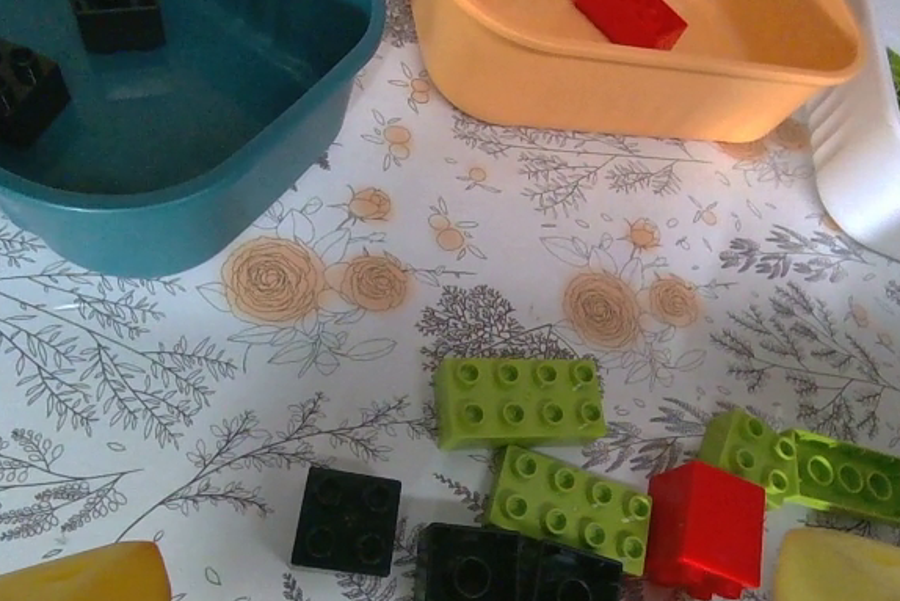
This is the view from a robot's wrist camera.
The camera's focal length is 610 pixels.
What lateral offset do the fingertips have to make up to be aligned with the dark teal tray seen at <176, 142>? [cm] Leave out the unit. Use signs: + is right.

-12.1

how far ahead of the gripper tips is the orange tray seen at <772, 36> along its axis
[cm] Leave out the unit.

35.1

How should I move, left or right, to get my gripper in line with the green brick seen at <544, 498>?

right

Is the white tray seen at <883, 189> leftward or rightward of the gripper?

right

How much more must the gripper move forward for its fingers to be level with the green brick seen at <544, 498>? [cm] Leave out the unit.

11.2

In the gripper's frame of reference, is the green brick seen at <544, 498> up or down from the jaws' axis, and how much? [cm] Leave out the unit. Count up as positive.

-8.1

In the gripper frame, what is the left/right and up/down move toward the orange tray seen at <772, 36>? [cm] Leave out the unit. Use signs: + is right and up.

(19.1, 7.9)

